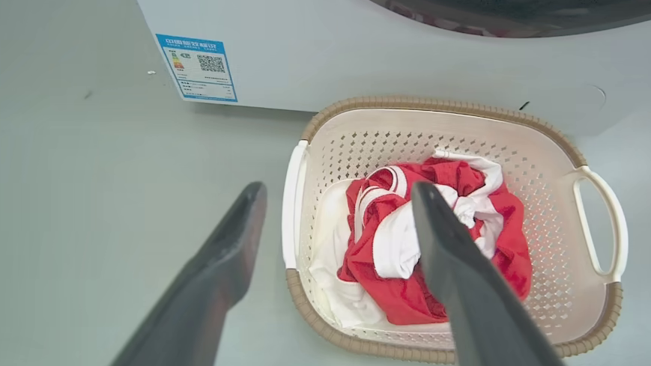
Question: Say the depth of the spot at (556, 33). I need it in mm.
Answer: 297mm

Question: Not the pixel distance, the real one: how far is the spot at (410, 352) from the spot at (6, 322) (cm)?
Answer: 40.2cm

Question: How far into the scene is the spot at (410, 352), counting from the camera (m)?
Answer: 0.285m

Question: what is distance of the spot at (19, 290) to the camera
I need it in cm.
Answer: 38.4cm

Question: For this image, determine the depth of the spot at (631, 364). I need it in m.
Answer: 0.439m

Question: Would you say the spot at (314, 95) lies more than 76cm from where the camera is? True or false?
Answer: False

